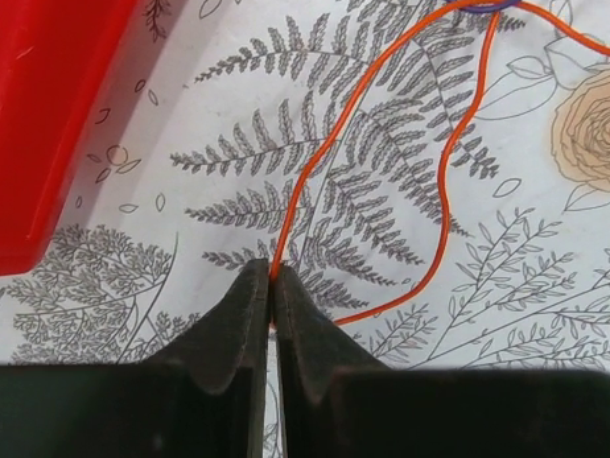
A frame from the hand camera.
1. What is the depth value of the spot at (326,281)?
188 millimeters
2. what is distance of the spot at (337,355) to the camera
82 millimeters
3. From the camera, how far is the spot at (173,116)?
166 millimeters
